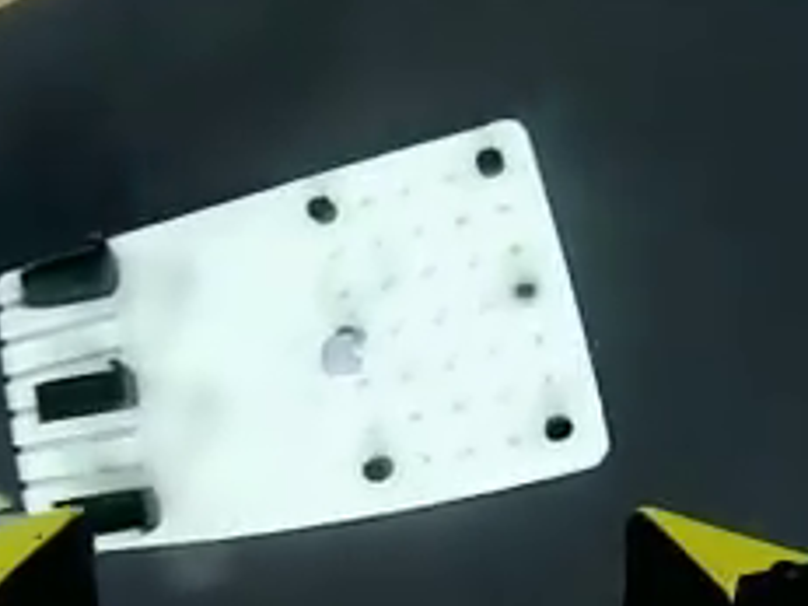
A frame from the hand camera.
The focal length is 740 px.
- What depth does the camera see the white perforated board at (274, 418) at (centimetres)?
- 33.2 centimetres.
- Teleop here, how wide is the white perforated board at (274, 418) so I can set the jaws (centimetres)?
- 15.6 centimetres.
